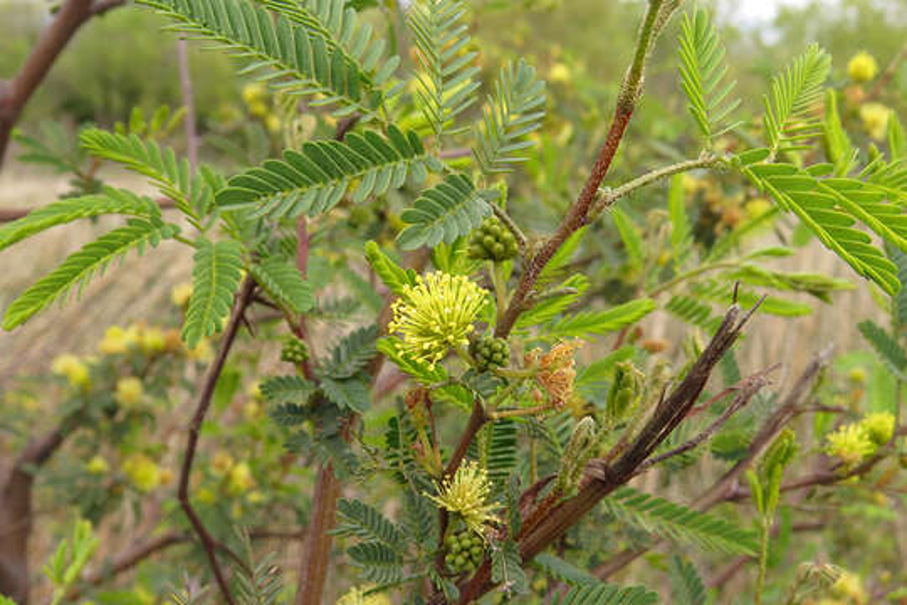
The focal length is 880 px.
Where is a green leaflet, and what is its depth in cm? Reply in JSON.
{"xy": [328, 173], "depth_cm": 15.6}
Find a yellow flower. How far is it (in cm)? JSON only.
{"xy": [435, 315], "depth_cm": 15.5}
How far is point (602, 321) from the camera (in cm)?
18.7
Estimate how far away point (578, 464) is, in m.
0.152
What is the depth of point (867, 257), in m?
0.143
